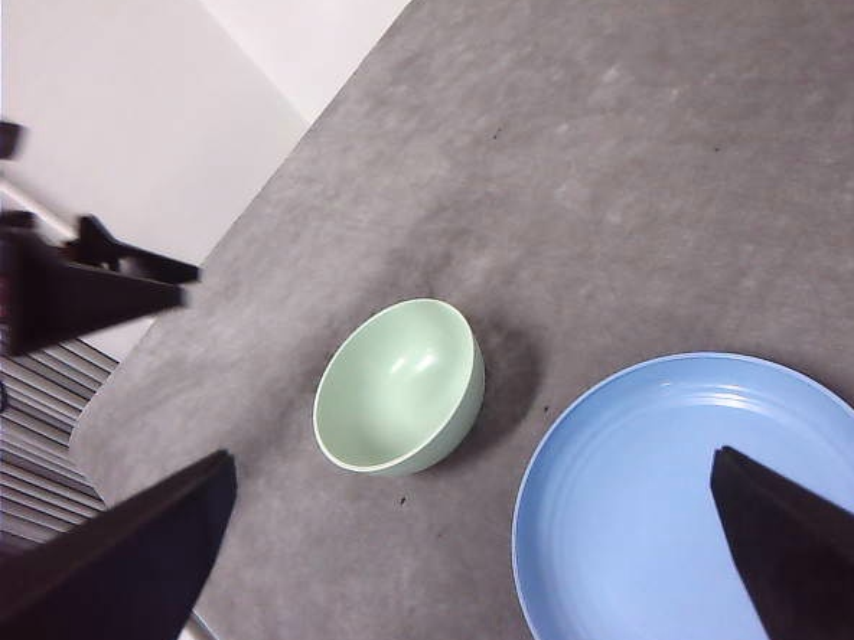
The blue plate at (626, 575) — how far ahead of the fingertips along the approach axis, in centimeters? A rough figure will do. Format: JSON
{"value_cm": 17}

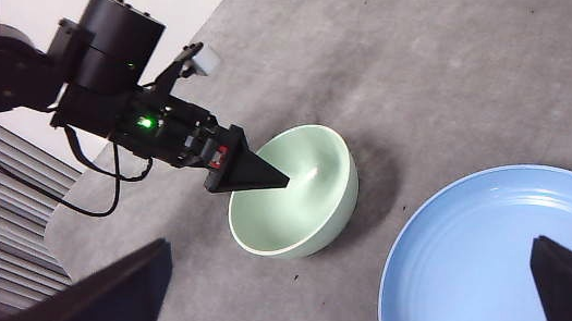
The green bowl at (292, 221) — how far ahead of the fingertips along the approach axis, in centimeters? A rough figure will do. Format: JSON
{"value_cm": 32}

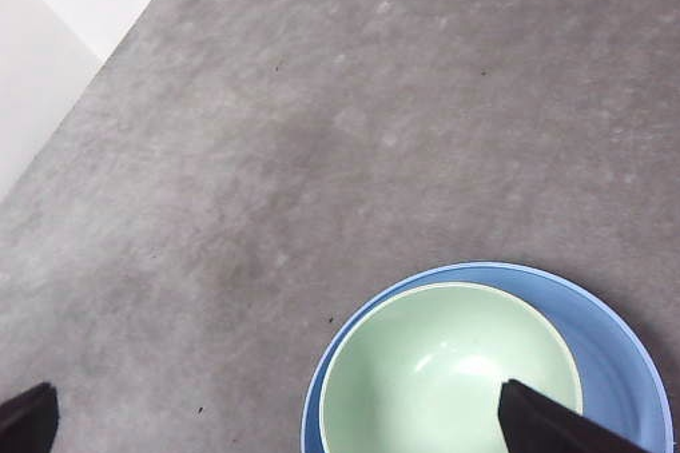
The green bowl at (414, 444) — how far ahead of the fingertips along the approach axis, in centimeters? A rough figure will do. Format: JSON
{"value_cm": 19}

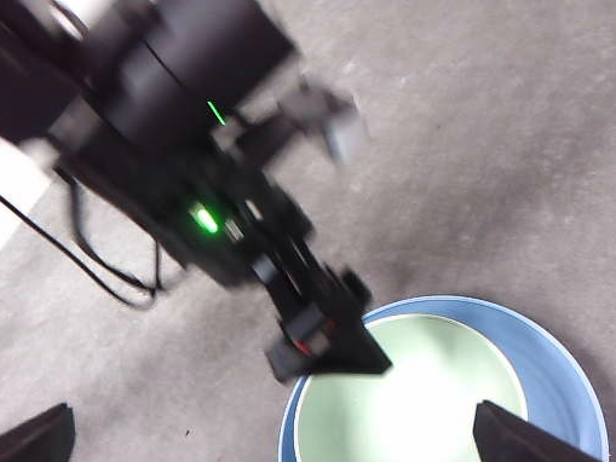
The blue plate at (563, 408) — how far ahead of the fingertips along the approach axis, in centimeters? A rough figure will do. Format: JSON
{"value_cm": 17}

